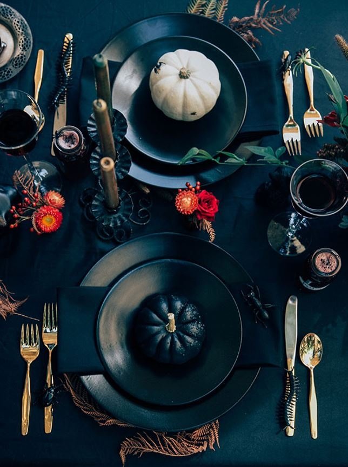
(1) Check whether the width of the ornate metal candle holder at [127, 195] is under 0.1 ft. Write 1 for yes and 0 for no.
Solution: 0
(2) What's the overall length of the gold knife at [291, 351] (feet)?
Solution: 0.8
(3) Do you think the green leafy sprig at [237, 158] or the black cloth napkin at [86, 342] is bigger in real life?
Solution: black cloth napkin
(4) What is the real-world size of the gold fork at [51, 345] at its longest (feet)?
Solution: 0.7
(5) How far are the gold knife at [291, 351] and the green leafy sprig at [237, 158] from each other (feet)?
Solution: 1.1
